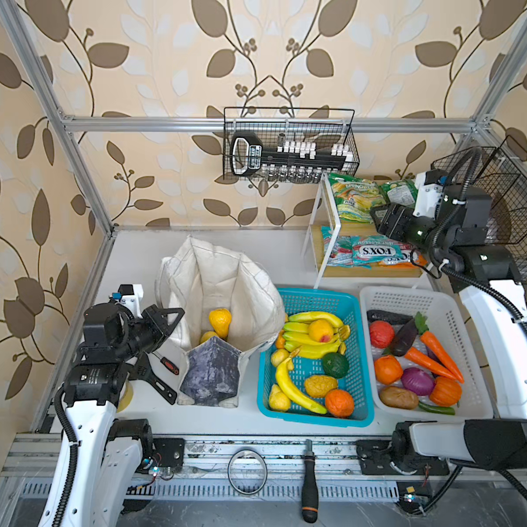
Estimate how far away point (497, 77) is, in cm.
83.8
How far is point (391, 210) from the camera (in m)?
0.624
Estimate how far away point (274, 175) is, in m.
0.898
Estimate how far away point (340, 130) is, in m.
0.930
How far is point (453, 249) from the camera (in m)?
0.502
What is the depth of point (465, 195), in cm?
48.5
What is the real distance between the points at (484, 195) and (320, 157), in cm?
41.8
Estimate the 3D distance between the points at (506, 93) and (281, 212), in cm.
70.3
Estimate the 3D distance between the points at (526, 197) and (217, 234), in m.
0.888
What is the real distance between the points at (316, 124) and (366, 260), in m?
0.408
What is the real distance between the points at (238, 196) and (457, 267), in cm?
78.5
